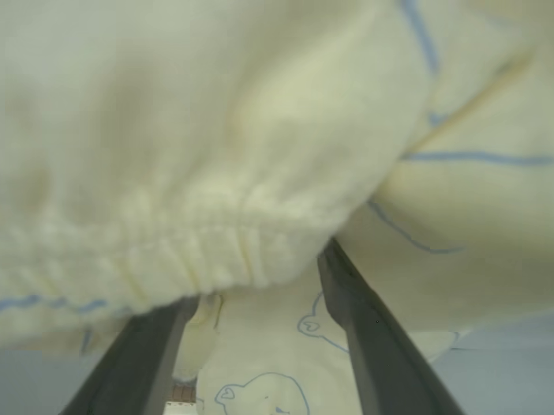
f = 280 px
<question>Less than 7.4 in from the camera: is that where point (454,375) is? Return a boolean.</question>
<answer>false</answer>
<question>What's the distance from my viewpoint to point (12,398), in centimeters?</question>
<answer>About 27.7 cm from the camera.</answer>
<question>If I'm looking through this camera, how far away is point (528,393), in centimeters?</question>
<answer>33.9 cm from the camera.</answer>
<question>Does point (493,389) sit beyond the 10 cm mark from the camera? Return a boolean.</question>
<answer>true</answer>
